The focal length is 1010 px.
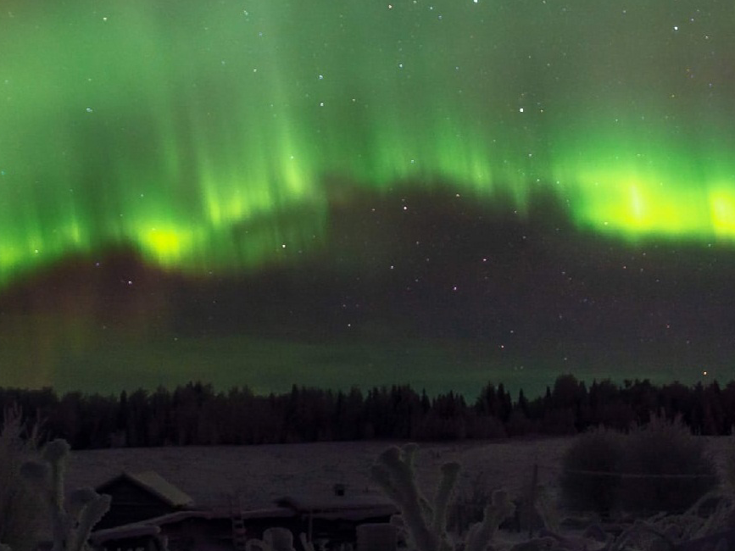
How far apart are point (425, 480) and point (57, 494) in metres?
75.5

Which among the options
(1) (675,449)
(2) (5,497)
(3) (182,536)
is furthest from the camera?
(1) (675,449)

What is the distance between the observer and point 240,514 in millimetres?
44184

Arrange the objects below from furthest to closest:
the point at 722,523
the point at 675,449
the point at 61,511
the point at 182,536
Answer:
the point at 675,449, the point at 182,536, the point at 722,523, the point at 61,511

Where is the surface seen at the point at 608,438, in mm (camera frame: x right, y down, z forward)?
(13209, 8989, 57518)

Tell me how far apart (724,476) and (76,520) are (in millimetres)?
54287

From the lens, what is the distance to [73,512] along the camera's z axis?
4.22m

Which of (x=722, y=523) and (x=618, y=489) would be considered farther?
(x=618, y=489)

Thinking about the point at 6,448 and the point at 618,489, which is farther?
the point at 618,489

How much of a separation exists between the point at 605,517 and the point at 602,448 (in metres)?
3.99

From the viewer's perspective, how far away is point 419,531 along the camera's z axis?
4.67m

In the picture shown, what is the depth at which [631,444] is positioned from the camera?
5483cm

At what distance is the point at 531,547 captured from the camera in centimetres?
575

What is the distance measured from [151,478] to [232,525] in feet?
22.3

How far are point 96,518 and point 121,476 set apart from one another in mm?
45539

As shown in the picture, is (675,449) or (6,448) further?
(675,449)

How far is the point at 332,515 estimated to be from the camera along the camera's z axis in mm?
46185

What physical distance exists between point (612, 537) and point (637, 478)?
43.1 meters

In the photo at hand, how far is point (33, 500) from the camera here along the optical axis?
124 ft

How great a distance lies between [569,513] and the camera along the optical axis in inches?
2303

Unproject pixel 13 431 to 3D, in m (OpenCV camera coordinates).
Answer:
(-13.74, 6.08, 38.63)

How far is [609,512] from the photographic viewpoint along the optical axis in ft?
182

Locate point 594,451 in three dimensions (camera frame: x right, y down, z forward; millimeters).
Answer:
(12509, 9730, 57717)
